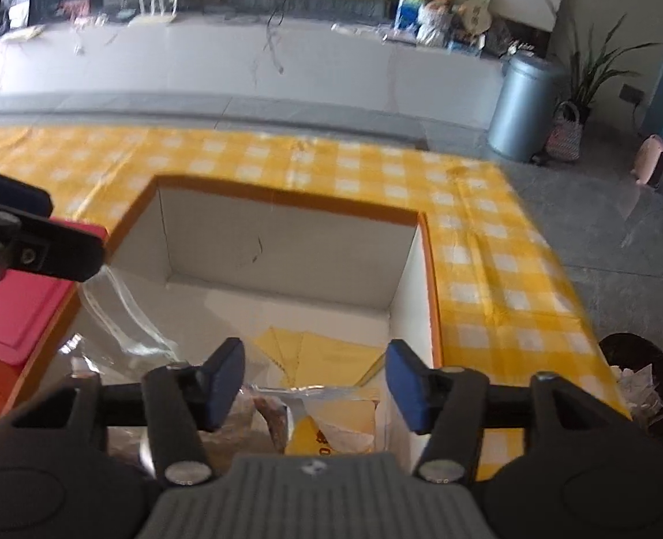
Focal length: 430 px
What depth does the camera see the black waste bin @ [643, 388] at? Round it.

58 cm or so.

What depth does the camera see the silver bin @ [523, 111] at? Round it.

144 cm or so.

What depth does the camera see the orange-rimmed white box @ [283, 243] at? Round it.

34 cm or so.

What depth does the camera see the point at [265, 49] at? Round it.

150 cm or so.

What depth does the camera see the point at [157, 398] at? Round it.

8 cm or so.

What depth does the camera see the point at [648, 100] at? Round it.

176 cm or so.

